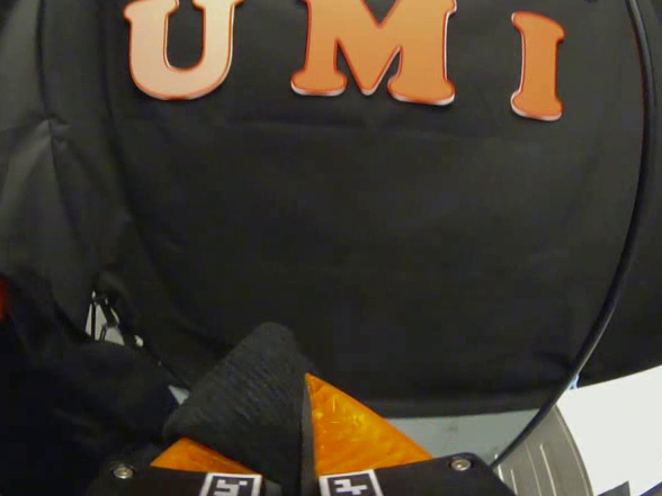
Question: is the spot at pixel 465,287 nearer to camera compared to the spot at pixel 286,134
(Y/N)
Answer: N

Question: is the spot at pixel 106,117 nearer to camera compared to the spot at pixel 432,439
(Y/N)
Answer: Y

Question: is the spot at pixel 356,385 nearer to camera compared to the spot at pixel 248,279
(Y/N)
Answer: N

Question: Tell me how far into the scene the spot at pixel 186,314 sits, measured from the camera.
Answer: 1003 millimetres

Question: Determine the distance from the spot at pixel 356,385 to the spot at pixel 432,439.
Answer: 391 millimetres

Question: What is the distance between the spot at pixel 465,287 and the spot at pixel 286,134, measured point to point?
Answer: 628 millimetres

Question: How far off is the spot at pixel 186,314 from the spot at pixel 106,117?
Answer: 682 millimetres

